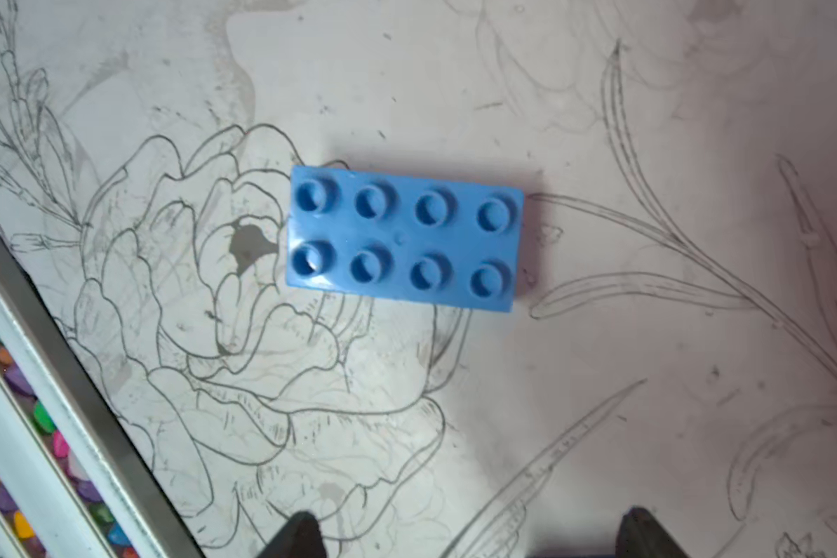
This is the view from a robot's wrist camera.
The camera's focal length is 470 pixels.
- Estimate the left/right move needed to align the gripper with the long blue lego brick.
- left: 19 millimetres
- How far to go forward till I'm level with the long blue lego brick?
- 55 millimetres
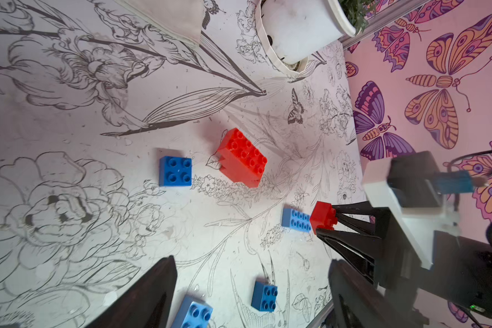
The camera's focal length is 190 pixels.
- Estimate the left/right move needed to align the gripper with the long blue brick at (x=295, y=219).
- right: 76 millimetres
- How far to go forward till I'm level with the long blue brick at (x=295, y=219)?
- 204 millimetres
